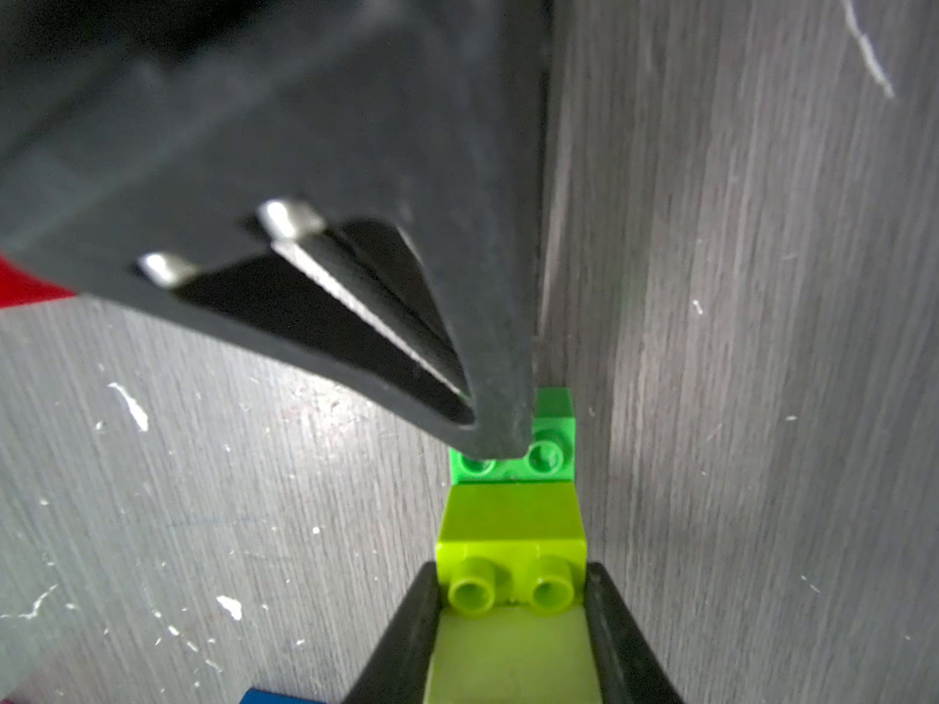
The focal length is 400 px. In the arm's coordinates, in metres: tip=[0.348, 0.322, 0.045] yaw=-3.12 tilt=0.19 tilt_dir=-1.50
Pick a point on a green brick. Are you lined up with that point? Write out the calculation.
Green brick: pixel (513, 534)
Spot straight below the gripper: (530, 579)
Gap right in the picture: about -0.004 m
Gap up in the picture: about 0.016 m
Picture right, in the arm's axes = (cos(yaw), sin(yaw)) = (cos(-3.12), sin(-3.12)) = (-1.000, -0.022)
Picture up, in the arm's axes = (-sin(yaw), cos(yaw)) = (0.022, -1.000)
Move = gap right * picture right + gap up * picture up = -0.004 * (-1.000, -0.022) + 0.016 * (0.022, -1.000) = (0.004, -0.016) m
New position = tip + move = (0.348, 0.322) + (0.004, -0.016) = (0.352, 0.306) m
Length of the move = sqrt(0.004^2 + (-0.016)^2) = 0.016 m
Lined up (within 0.02 m)? 0.016 < 0.02, so yes
